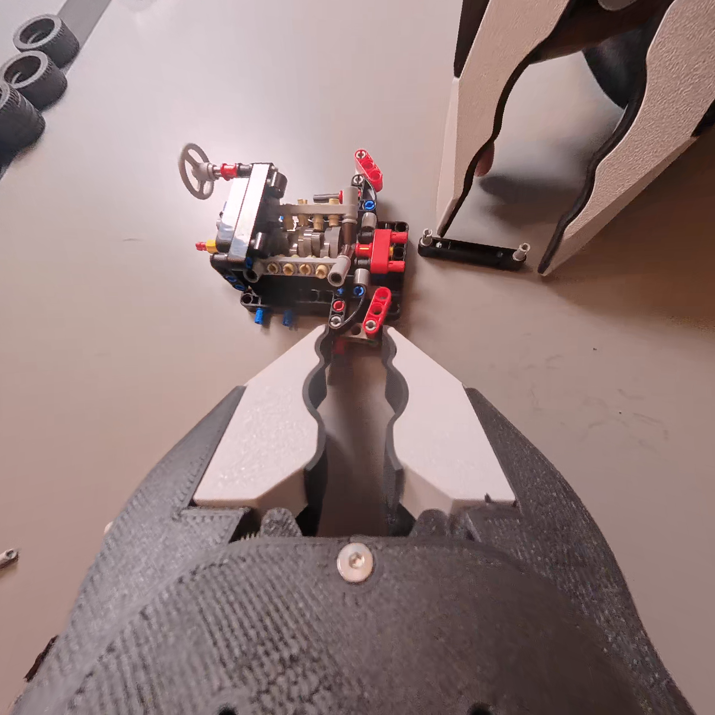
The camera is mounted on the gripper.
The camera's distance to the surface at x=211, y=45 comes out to 24.0 cm.
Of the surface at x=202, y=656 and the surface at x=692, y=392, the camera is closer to the surface at x=202, y=656.
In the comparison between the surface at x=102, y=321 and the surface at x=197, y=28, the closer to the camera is the surface at x=102, y=321.
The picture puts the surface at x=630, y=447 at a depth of 13.5 cm.
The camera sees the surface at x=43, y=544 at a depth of 14.6 cm.
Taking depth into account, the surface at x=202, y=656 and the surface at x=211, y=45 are 36.4 cm apart.
